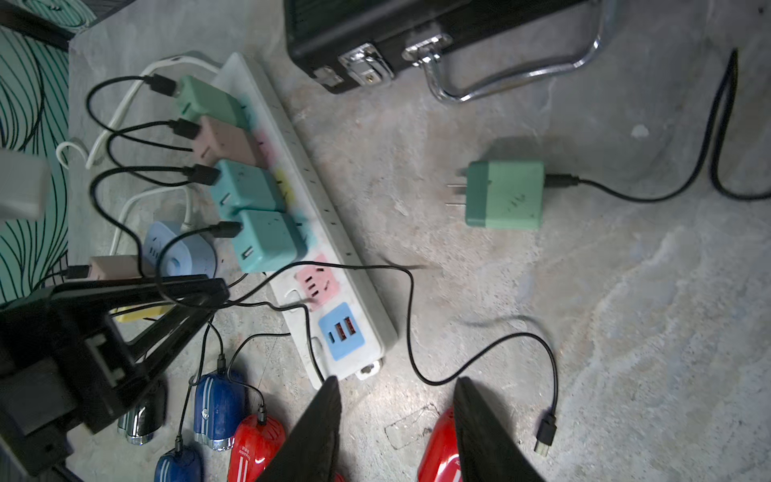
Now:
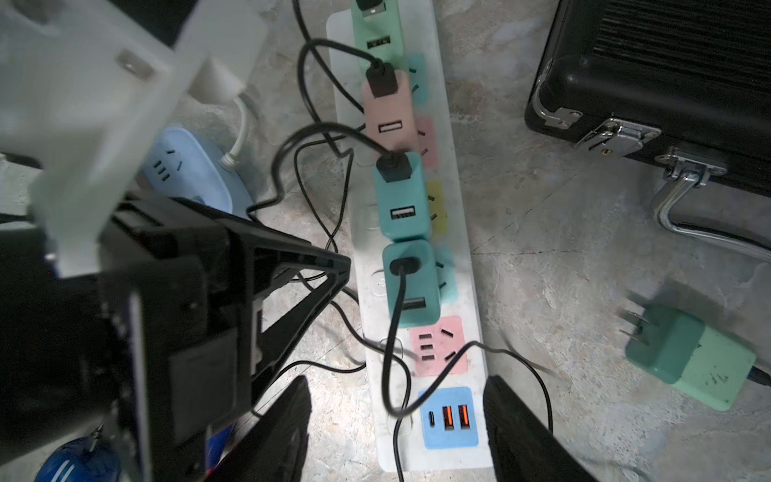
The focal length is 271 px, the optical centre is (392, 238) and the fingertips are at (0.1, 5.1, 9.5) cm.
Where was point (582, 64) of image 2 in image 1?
[292, 41]
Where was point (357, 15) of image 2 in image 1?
[173, 101]
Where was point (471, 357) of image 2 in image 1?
[338, 279]
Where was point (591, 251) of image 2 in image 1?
[416, 155]
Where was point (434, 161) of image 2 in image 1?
[274, 156]
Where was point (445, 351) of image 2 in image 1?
[323, 283]
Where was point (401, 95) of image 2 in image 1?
[205, 130]
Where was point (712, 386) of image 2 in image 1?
[515, 209]
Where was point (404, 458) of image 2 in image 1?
[324, 374]
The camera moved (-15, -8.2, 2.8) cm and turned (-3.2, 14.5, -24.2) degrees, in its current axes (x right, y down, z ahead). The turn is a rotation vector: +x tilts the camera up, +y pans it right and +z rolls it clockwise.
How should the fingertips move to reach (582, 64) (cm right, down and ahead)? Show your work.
In image 1: (292, 41)
Lens distortion: small
Without the rotation = (292, 41) rotated by (3.2, -14.5, 24.2) degrees = (312, -46)
Disparity in x = 312 - 582 = -270 px
Pixels from centre = 312 - 392 = -80 px
Depth = (focal length · move right - pixels from centre · move ahead) / disparity = (271 · (-15) - (-80) · 2.8) / (-270) = (-4065 - (-224)) / (-270) = -3841 / (-270) = 14.2 cm
Right of the camera ≈ 10.0 cm
Down from the camera ≈ -8.5 cm
Offset = (right, down, depth) - fingertips = (10.0, -8.5, 14.2) - (0.1, 5.1, 9.5) = (9.9, -13.6, 4.7) cm
If I closed now, would that point be between the fingertips? no
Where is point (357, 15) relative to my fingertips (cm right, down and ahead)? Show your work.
In image 1: (173, 101)
Lens distortion: small
Without the rotation = (173, 101) rotated by (3.2, -14.5, 24.2) degrees = (130, -78)
Disparity in x = 130 - 357 = -227 px
Pixels from centre = 130 - 392 = -262 px
Depth = (focal length · move right - pixels from centre · move ahead) / disparity = (271 · (-15) - (-262) · 2.8) / (-227) = (-4065 - (-733.6)) / (-227) = -3331.4 / (-227) = 14.7 cm
Right of the camera ≈ -1.9 cm
Down from the camera ≈ -11.3 cm
Offset = (right, down, depth) - fingertips = (-1.9, -11.3, 14.7) - (0.1, 5.1, 9.5) = (-2.0, -16.4, 5.2) cm
If I closed now, would that point be between the fingertips? no
